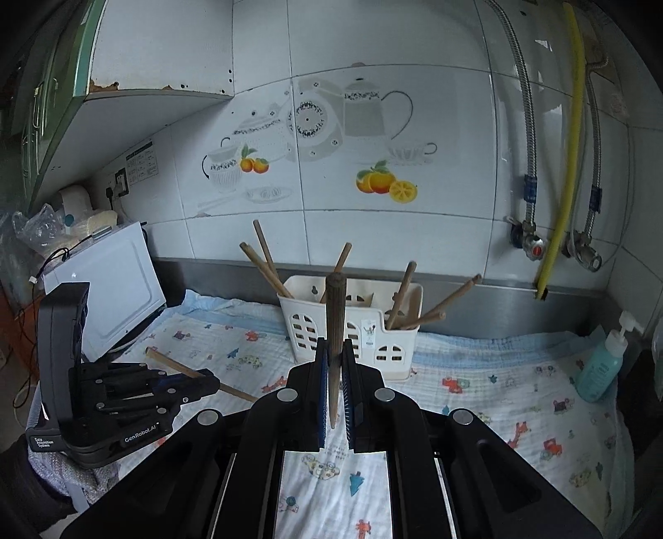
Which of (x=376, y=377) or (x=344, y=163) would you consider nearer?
(x=376, y=377)

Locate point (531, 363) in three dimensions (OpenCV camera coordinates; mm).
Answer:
(359, 146, 333)

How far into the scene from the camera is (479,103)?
26.5 cm

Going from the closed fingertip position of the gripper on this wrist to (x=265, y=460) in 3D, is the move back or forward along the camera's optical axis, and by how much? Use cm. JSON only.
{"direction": "back", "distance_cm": 7.8}

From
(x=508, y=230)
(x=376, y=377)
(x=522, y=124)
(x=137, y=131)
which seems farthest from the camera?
(x=137, y=131)

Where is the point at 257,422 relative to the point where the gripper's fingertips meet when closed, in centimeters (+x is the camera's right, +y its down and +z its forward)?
(-2.3, 0.4, -6.5)

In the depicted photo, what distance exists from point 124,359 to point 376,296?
1.777 ft

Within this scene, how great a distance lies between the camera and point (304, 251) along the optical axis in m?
0.487

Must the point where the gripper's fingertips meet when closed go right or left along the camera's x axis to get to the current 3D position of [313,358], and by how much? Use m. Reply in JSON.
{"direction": "left", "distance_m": 0.028}

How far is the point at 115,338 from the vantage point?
1.481ft

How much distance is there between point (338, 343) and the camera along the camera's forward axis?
112 mm

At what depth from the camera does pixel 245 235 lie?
51.2 cm

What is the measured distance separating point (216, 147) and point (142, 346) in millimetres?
467

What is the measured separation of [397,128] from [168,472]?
0.432 m

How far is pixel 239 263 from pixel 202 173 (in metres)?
0.222

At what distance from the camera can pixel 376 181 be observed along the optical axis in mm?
384

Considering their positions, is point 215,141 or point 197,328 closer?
point 215,141

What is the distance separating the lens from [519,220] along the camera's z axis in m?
0.328

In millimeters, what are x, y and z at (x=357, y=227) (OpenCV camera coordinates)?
(47, -94, 432)

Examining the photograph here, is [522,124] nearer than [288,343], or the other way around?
[522,124]

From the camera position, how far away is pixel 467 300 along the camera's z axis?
1.304 ft

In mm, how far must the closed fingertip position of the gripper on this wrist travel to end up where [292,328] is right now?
252

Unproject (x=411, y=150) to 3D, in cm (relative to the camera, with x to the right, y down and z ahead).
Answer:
(12.5, -20.3, 34.1)

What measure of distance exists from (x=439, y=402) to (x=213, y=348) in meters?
0.415

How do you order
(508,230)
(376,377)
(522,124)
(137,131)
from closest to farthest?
(376,377) → (522,124) → (508,230) → (137,131)

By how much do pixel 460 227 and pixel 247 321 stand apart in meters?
0.455

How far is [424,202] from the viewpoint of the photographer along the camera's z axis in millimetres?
375
